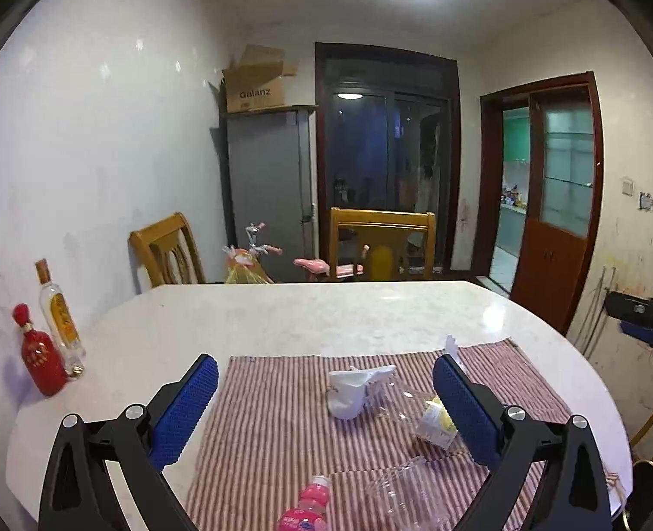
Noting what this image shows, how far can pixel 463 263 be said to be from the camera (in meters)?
2.791

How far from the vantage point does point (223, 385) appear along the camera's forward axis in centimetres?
38.9

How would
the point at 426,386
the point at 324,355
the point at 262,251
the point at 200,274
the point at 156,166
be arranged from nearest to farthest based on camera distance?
the point at 426,386 → the point at 324,355 → the point at 156,166 → the point at 200,274 → the point at 262,251

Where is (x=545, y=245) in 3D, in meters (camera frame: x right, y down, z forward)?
(1.736, -0.186, 1.575)

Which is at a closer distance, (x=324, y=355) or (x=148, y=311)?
(x=324, y=355)

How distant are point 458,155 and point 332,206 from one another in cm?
146.3

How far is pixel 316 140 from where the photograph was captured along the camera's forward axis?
2293 mm

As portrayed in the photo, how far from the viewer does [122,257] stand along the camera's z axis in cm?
72.2

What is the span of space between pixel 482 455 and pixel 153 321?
709 mm

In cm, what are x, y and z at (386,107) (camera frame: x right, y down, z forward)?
(60.6, -160.8, 230.8)

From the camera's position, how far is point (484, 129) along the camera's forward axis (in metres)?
2.215

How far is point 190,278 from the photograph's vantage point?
112.6 cm

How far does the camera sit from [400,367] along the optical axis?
1.434 feet

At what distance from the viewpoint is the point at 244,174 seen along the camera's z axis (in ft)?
5.555

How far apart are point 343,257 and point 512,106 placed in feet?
8.519

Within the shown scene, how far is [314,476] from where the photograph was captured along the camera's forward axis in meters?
0.243

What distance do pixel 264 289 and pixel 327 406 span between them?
1.493ft

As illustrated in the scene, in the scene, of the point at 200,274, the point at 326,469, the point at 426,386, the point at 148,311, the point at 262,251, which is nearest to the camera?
the point at 326,469

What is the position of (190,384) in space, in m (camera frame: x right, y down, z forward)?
(-0.051, 0.045, 0.084)

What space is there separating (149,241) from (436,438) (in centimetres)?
102.5

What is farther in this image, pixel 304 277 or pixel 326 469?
pixel 304 277

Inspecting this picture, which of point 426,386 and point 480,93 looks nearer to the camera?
point 426,386

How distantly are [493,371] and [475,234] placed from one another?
2693mm
